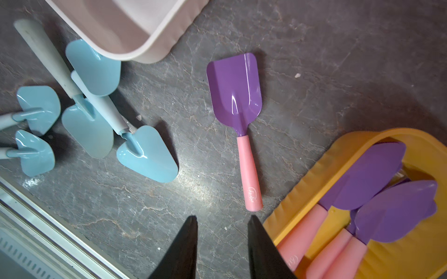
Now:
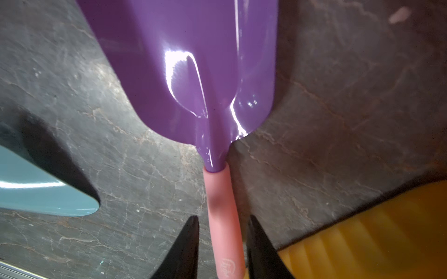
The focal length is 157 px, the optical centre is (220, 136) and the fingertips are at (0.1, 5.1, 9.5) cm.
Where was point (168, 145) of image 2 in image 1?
[220, 130]
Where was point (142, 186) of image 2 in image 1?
[204, 157]
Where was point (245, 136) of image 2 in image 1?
[253, 121]
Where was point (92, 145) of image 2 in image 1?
[185, 134]
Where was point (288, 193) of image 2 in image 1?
[279, 153]
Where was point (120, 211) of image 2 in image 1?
[188, 177]
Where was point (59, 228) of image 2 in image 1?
[145, 198]
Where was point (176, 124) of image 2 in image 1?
[225, 117]
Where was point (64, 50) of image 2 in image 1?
[186, 94]
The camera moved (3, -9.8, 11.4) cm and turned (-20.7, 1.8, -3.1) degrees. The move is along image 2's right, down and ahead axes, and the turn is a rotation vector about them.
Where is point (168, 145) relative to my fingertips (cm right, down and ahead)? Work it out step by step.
Same point in image 1: (220, 130)
Lens distortion: small
Without the rotation = (220, 130) rotated by (20.7, -1.8, 3.1) degrees = (217, 70)
Parallax in y = 70 - 145 = -75 px
Pixels from centre = 70 - 136 = -66 px
Depth = (focal length * move down - pixels from centre * move ahead) / parallax = (157 * (-9.8) - (-66) * 11.4) / (-75) = (-1538.6 - (-752.4)) / (-75) = -786.2 / (-75) = 10.5 cm
Right of the camera = (x - centre x) * depth / focal length = (168 - 220) * 10.5 / 157 = -3.5 cm
Down from the camera = (y - centre y) * depth / focal length = (145 - 136) * 10.5 / 157 = 0.6 cm
From the fingertips = (right, down, depth) - fingertips = (-3.5, 0.6, 10.5) - (0.1, 5.1, 9.5) = (-3.6, -4.5, 1.0) cm
Would the fingertips close on that exact spot? no
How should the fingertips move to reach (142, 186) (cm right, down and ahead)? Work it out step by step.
Same point in image 1: (204, 157)
Lens distortion: small
Without the rotation = (204, 157) rotated by (20.7, -1.8, 3.1) degrees = (199, 98)
Parallax in y = 98 - 186 = -88 px
Pixels from centre = 98 - 136 = -38 px
Depth = (focal length * move down - pixels from centre * move ahead) / parallax = (157 * (-9.8) - (-38) * 11.4) / (-88) = (-1538.6 - (-433.2)) / (-88) = -1105.4 / (-88) = 12.6 cm
Right of the camera ~ -6.3 cm
Down from the camera ~ 3.8 cm
From the fingertips = (right, down, depth) - fingertips = (-6.3, 3.8, 12.6) - (0.1, 5.1, 9.5) = (-6.4, -1.3, 3.1) cm
Would the fingertips close on that exact spot? no
